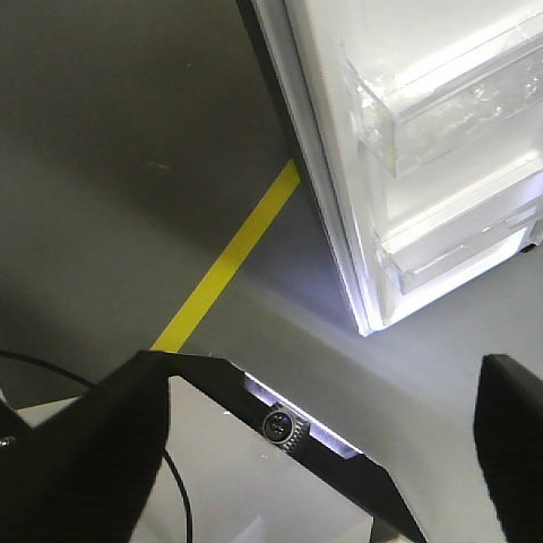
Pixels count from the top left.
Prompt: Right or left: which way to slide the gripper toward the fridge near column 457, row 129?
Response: right

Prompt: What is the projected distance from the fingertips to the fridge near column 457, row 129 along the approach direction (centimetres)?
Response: 36.1 centimetres along the approach axis.

